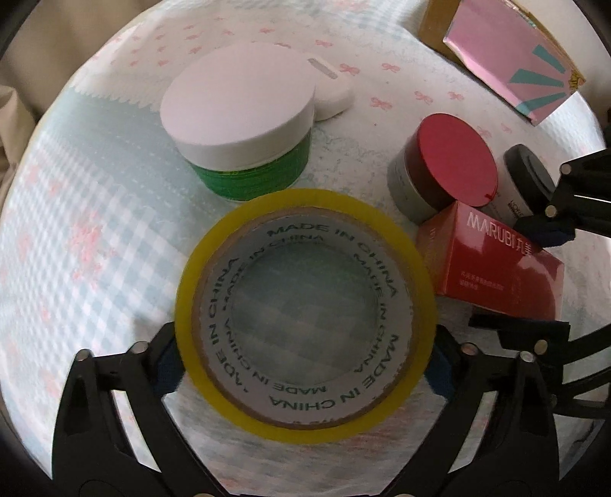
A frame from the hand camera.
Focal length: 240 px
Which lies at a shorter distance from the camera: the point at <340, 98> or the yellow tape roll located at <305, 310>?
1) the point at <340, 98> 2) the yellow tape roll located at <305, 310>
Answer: 2
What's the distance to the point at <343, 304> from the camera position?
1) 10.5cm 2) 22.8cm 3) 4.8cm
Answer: 1
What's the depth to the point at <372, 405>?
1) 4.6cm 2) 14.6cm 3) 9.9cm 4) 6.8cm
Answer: 4
